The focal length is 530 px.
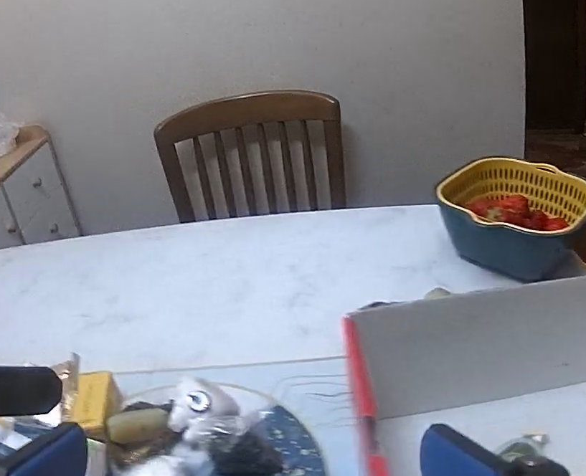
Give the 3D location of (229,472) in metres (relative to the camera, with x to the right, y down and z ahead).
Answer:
(-0.047, 0.176, 0.374)

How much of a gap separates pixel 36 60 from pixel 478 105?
3.869ft

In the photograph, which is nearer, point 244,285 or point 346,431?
point 346,431

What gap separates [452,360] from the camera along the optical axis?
1.267 feet

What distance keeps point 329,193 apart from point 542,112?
2159mm

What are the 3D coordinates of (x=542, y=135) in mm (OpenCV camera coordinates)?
(1476, -640, 2894)

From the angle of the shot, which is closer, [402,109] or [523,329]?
[523,329]

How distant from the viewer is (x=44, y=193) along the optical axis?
4.286ft

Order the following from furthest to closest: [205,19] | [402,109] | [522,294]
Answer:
[402,109] → [205,19] → [522,294]

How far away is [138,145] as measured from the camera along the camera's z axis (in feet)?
4.575

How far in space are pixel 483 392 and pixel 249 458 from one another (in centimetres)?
19.4

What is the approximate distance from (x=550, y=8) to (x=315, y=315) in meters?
2.917

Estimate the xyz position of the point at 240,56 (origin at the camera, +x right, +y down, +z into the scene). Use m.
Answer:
(-0.126, -0.462, 1.295)

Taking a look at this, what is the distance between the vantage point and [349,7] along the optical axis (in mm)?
1238

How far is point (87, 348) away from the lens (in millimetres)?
544

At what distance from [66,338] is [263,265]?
24.9 cm

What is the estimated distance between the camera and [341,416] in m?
0.421

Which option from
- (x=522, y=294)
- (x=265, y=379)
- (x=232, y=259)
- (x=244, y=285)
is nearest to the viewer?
(x=522, y=294)

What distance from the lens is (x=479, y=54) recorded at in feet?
4.224

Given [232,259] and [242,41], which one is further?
[242,41]

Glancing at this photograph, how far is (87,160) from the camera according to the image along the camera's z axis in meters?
1.407

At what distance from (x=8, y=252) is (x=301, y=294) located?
1.698ft

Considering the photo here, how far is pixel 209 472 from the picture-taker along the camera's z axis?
0.384m
